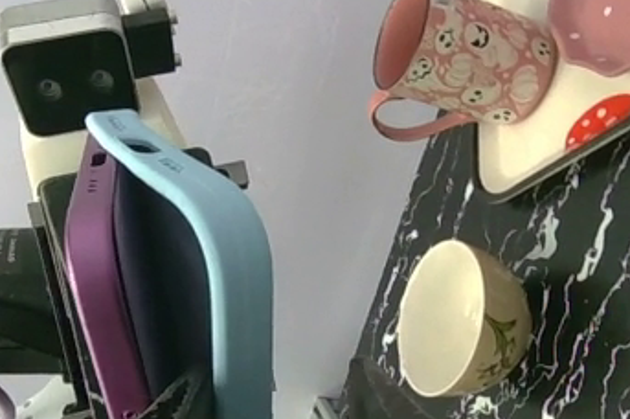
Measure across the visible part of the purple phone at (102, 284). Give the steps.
True size ≈ 1.0 cm
Opposite edges: (71, 289), (122, 282)
Size in pixels = √((122 - 71)² + (289 - 282)²) = 51 px
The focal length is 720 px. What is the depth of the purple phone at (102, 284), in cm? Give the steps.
Depth = focal length × true size / size in pixels = 720 × 1.0 / 51 = 14.1 cm
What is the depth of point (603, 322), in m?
0.464
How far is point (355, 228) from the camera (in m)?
0.804
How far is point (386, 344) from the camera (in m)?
0.745
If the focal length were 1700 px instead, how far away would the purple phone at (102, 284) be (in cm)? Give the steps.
Depth = focal length × true size / size in pixels = 1700 × 1.0 / 51 = 33.3 cm
